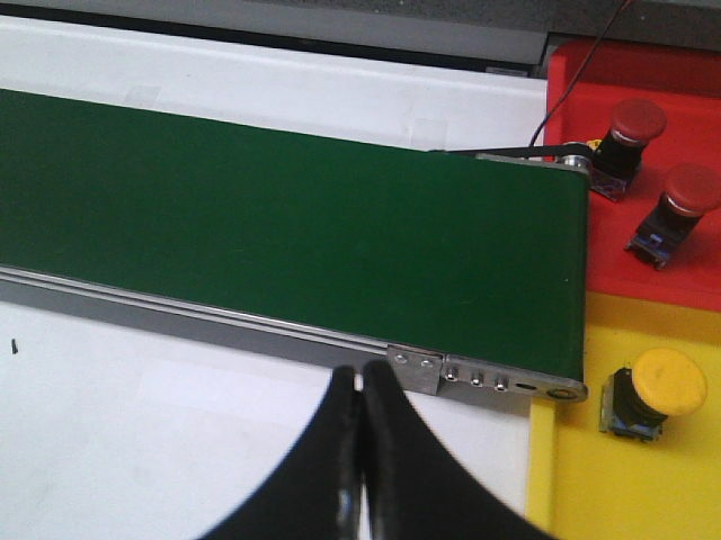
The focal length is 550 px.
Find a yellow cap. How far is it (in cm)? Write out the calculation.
Position in the image: (669, 381)
Edge pixels: (647, 404), (691, 360)
Size in pixels = √((691 - 647)² + (404 - 360)²) = 62 px
Physical size ≈ 3.5 cm
Distance from the camera = focal length × physical size / size in pixels = 550 × 3.5 / 62 = 31.0 cm
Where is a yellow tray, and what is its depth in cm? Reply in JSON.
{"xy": [599, 484], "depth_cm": 34.0}
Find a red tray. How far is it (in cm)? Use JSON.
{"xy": [679, 79], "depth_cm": 48.9}
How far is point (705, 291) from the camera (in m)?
0.401
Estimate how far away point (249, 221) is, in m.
0.371
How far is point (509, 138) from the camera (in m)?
0.488
